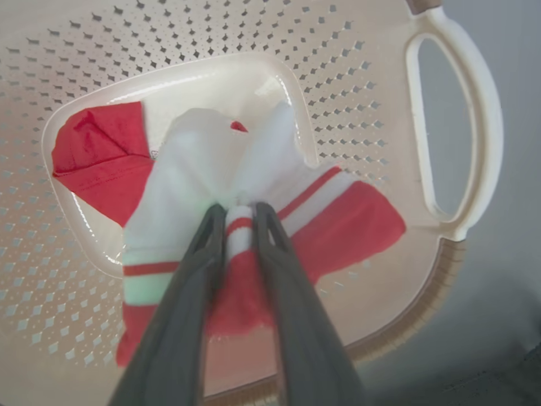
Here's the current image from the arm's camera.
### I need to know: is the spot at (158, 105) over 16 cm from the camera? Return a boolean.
True

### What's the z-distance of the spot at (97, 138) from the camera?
Around 24.6 cm.

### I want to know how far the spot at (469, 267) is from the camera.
Around 38.1 cm.

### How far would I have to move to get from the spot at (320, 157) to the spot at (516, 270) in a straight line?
Around 33.7 cm.

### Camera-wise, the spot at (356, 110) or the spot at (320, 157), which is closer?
The spot at (356, 110).

